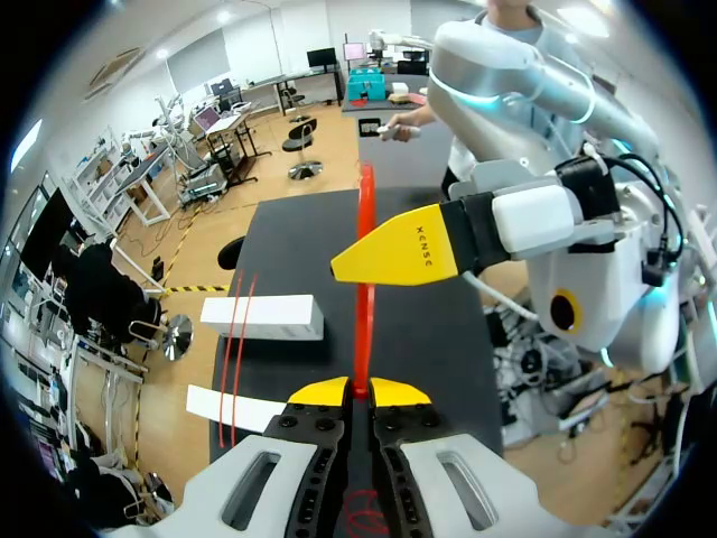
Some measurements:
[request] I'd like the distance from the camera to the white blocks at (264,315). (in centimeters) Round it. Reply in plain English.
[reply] Measured from the camera, the white blocks at (264,315) is 45 cm away.
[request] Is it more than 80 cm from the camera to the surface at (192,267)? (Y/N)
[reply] Y.
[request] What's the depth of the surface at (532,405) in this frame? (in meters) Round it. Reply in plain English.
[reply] The surface at (532,405) is at a depth of 0.84 m.
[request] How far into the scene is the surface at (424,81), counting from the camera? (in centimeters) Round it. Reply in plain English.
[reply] In camera coordinates, the surface at (424,81) has a depth of 188 cm.
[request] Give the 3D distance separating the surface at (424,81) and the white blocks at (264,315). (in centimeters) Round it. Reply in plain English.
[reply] The estimated distance from the white blocks at (264,315) to the surface at (424,81) is 278 cm.
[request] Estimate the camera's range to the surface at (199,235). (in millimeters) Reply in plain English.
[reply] The surface at (199,235) lies at roughly 1923 mm from the camera.
